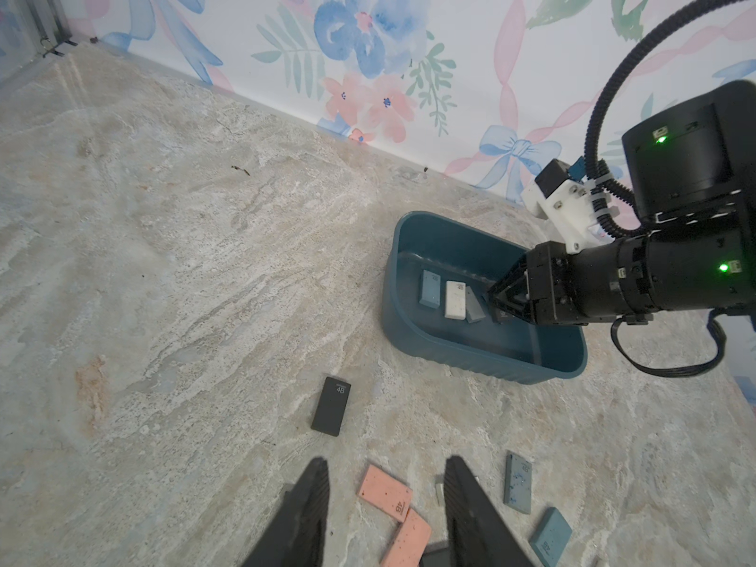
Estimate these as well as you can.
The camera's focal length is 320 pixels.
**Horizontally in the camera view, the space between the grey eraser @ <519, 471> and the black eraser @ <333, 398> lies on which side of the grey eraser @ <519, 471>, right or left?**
left

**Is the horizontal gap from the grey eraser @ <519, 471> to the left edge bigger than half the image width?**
yes

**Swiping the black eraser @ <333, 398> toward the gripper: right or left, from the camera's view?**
right

